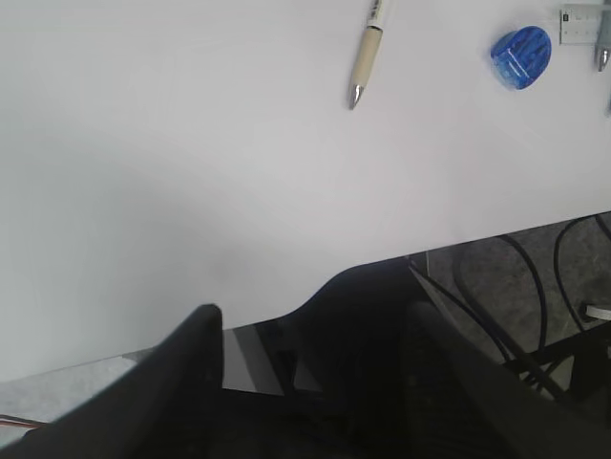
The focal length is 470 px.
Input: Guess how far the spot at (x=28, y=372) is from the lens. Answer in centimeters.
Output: 29.1
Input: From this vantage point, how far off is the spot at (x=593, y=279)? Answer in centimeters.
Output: 134.5
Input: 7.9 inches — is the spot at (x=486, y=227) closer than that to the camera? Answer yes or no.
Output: no
